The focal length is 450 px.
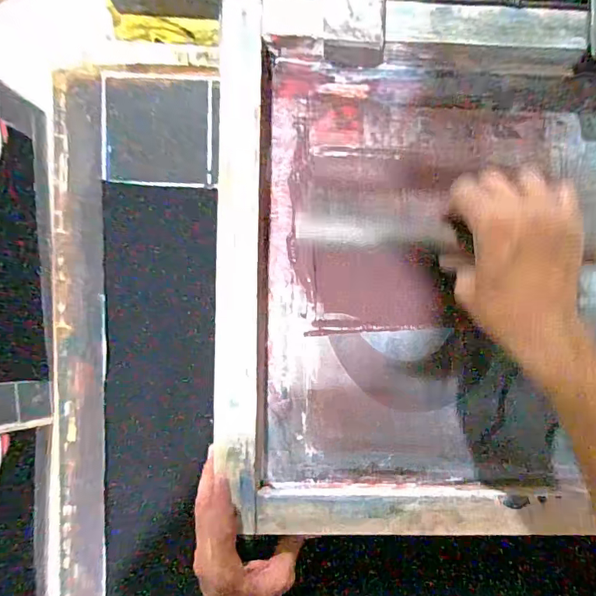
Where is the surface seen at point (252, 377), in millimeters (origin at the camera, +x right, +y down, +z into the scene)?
(-37, 72, 398)

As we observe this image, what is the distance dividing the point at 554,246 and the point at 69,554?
0.521 meters

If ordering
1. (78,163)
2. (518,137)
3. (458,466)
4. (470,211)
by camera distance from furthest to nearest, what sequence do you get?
1. (78,163)
2. (518,137)
3. (458,466)
4. (470,211)

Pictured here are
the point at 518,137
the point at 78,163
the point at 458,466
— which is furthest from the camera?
the point at 78,163

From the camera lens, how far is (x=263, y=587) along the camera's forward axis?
37.3 centimetres

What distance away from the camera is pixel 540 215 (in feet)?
0.991

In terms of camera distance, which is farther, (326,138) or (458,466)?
(326,138)

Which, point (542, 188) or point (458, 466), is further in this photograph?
point (458, 466)

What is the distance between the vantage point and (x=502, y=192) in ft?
1.056

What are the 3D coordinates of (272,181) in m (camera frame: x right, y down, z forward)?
(-0.018, -0.104, 0.461)

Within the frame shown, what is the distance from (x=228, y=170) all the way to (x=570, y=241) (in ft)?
0.930

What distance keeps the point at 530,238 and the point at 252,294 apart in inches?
8.95

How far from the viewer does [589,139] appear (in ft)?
1.430

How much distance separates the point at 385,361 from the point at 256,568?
22.2cm

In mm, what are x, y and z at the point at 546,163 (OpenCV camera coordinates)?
(246, -129, 441)

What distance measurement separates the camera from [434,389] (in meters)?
0.413

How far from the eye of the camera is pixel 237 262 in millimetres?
416

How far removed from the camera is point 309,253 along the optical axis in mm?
443

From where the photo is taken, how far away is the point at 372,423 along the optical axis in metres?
0.414

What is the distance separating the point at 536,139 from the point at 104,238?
0.429 m

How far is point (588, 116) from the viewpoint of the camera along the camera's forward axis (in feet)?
1.417

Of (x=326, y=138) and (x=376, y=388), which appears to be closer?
(x=376, y=388)

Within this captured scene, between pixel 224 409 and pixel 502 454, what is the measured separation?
0.258 m
